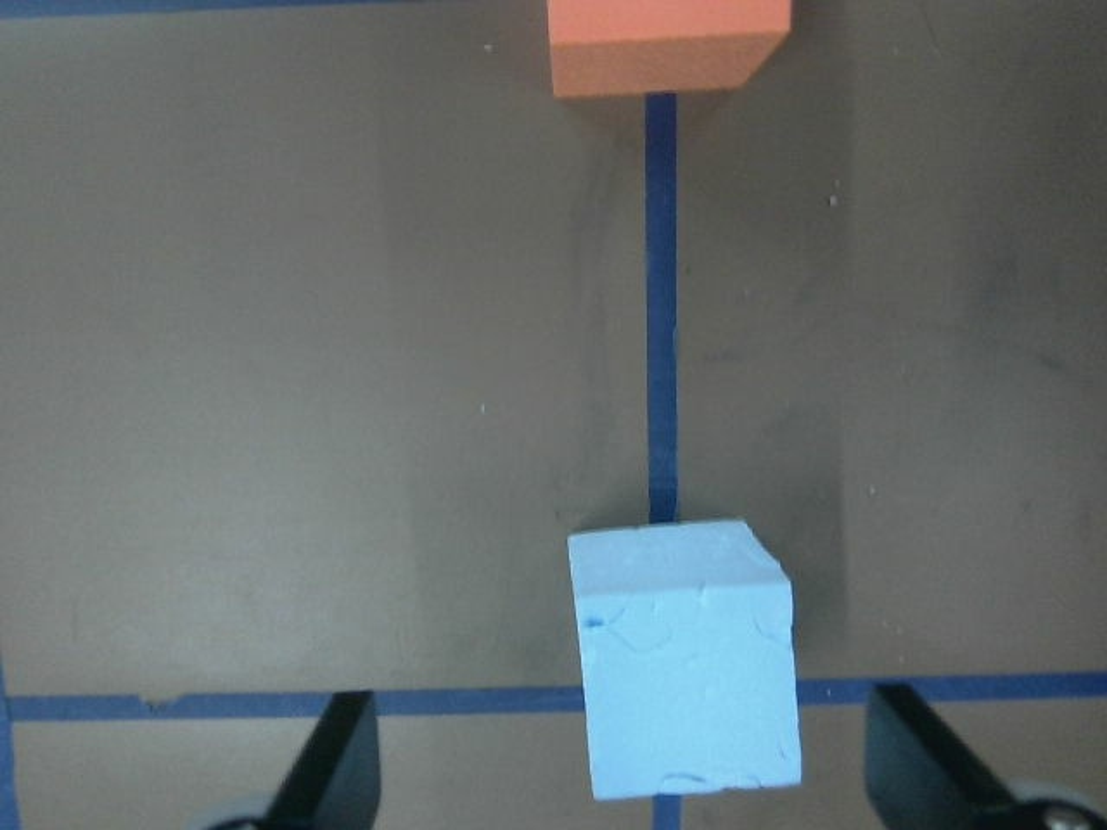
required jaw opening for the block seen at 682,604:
5.7 cm
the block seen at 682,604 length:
8.1 cm
